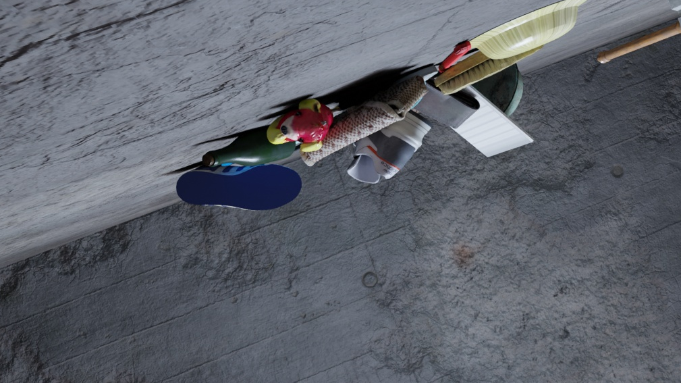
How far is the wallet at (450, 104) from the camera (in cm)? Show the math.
Edges: (427, 86), (479, 108)
True size across the line of sight ≈ 10.7 cm
Apparent size = sqrt((479 - 427)^2 + (108 - 86)^2) = 56 px
Focal length ≈ 620 px
Depth = focal length * true size / apparent size = 620 * 10.7 / 56 = 118.5 cm
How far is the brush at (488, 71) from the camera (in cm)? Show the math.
Edges: (441, 92), (539, 46)
True size across the line of sight ≈ 17.4 cm
Apparent size = sqrt((539 - 441)^2 + (92 - 46)^2) = 108 px
Depth = focal length * true size / apparent size = 620 * 17.4 / 108 = 99.9 cm
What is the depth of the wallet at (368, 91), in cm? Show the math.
Edges: (337, 102), (400, 73)
True size across the line of sight ≈ 10.5 cm
Apparent size = sqrt((400 - 337)^2 + (102 - 73)^2) = 69 px
Depth = focal length * true size / apparent size = 620 * 10.5 / 69 = 94.3 cm
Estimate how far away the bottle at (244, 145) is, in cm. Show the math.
Edges: (205, 165), (292, 142)
True size across the line of sight ≈ 13.7 cm
Apparent size = sqrt((292 - 205)^2 + (165 - 142)^2) = 90 px
Depth = focal length * true size / apparent size = 620 * 13.7 / 90 = 94.4 cm
